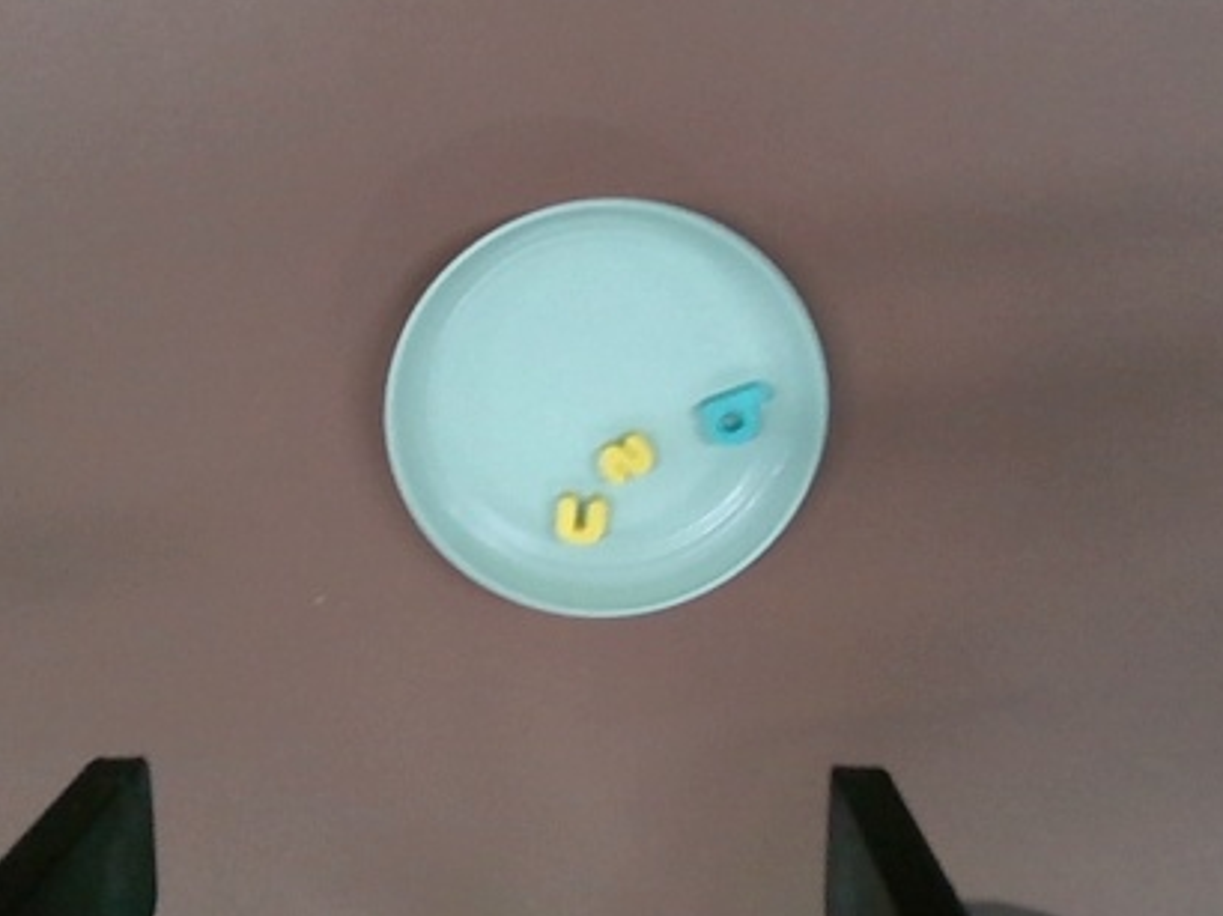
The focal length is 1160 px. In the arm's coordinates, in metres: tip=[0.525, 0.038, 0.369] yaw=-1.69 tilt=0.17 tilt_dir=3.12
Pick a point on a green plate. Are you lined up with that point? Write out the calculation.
Green plate: at (586, 329)
Where the gripper would land: (529, 274)
Gap right in the picture ≈ 0.025 m
Gap up in the picture ≈ -0.026 m
Picture right, in the arm's axes = (cos(yaw), sin(yaw)) = (cos(-1.69), sin(-1.69)) = (-0.119, -0.993)
Picture up, in the arm's axes = (-sin(yaw), cos(yaw)) = (0.993, -0.119)
Move = gap right × picture right + gap up × picture up = 0.025 × (-0.119, -0.993) + (-0.026) × (0.993, -0.119) = (-0.029, -0.022) m
Goal = tip + move = (0.525, 0.038) + (-0.029, -0.022) = (0.496, 0.016) m
Distance to move = √((-0.029)² + (-0.022)²) = 0.036 m
Lined up (within 0.02 m)? 0.036 ≥ 0.02, so no
